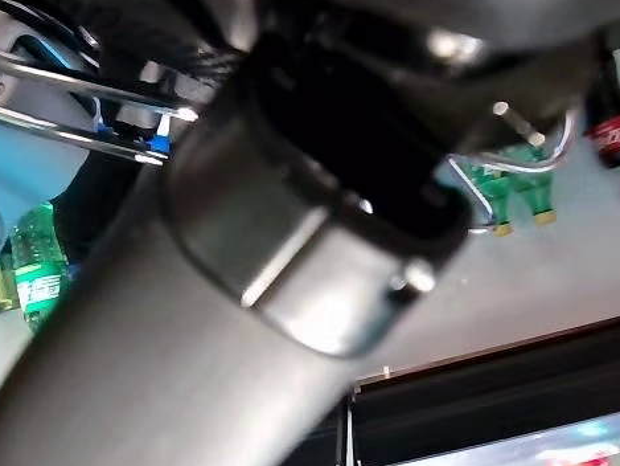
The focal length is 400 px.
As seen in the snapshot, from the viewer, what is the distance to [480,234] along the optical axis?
0.642 metres

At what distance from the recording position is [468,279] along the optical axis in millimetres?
639

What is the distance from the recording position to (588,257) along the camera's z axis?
61.6 centimetres

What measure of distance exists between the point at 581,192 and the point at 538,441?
0.419 m

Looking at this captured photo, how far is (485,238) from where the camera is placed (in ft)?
2.101

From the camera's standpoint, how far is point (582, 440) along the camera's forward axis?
0.353m

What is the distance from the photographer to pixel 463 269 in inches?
25.26

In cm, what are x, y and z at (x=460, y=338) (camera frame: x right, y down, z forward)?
(23.5, 16.4, 63.2)

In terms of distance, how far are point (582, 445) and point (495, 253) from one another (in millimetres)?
325

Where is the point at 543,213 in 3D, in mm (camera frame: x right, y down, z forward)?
(336, -28, 590)

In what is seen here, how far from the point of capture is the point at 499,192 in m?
0.598

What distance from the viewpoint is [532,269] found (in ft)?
2.053
